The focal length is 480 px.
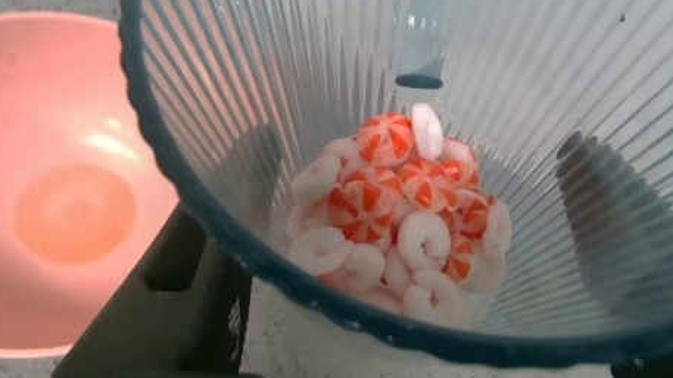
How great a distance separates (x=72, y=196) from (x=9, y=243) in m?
0.035

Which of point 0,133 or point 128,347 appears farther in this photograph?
point 0,133

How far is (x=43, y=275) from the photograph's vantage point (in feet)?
0.781

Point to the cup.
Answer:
(498,91)

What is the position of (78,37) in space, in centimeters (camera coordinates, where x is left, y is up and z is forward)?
(11.9, 7.1, 22.8)

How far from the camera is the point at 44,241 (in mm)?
246

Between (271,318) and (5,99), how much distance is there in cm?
17.3

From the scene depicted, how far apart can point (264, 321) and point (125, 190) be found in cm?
10.5

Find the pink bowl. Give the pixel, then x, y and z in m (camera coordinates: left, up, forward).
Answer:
(34, 180), at (0.152, 0.005, 0.254)

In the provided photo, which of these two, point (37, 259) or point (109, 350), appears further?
point (37, 259)

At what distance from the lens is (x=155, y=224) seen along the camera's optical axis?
0.267 m

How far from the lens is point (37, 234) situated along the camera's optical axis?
0.246m

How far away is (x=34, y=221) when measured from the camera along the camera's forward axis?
0.812 ft

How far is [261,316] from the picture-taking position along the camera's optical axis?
0.921 feet

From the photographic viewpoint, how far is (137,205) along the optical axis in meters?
0.270

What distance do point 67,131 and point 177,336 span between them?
0.225 m

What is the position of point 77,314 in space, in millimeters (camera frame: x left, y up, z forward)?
(113, -55, 221)

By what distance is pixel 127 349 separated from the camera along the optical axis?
0.072m

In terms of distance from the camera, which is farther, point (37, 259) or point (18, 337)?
point (37, 259)
